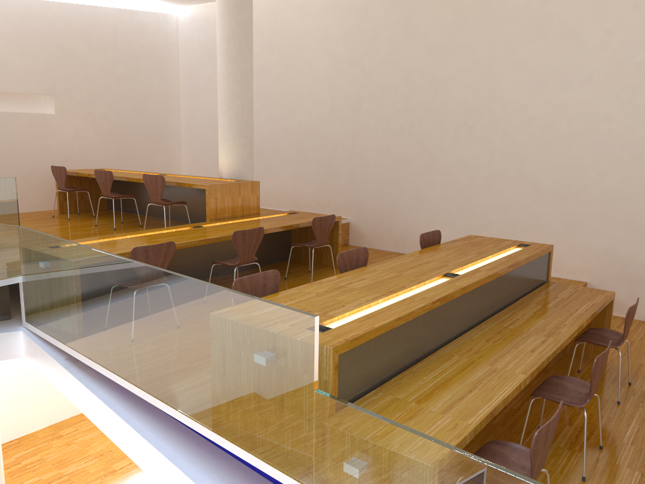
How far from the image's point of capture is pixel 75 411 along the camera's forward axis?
29.4ft

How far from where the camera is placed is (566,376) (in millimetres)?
3394

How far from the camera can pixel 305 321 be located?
231 cm

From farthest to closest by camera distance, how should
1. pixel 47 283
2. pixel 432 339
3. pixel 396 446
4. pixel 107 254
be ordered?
pixel 47 283 → pixel 107 254 → pixel 432 339 → pixel 396 446

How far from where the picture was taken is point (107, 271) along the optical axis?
11.3ft

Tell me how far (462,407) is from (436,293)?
850mm

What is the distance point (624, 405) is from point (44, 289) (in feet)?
13.9

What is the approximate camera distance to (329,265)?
6568mm

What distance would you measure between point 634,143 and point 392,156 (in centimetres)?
279

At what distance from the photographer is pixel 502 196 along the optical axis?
21.4 ft

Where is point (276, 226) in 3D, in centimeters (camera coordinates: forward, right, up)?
(563, -46, 16)

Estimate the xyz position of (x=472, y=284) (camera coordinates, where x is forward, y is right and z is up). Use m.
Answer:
(3.52, 0.94, -0.27)

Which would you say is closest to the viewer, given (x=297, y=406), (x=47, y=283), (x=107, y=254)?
(x=297, y=406)

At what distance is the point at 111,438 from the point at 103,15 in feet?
23.2

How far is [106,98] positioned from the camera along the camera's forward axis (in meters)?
8.72

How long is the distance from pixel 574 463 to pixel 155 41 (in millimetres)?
8675

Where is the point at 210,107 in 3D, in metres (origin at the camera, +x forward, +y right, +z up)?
(9.35, -1.86, 2.23)

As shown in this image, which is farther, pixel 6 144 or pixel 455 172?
pixel 6 144

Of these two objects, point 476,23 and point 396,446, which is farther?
point 476,23

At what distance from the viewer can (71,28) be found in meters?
8.16

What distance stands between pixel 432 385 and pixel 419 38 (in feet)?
17.2

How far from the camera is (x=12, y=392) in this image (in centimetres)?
814

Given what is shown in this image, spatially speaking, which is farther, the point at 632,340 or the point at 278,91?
the point at 278,91
